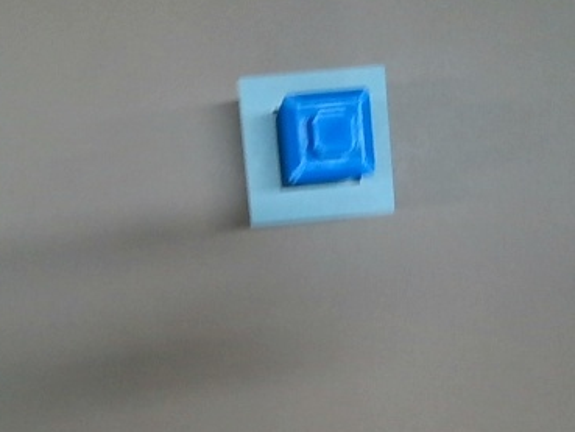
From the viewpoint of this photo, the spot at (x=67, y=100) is 44 centimeters away.
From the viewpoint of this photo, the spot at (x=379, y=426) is 45 centimeters away.
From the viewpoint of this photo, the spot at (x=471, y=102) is 45 centimeters away.
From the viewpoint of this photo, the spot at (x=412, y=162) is 45 centimeters away.
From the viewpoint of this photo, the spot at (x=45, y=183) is 44 centimeters away.
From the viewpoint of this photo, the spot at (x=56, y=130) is 44 centimeters away.
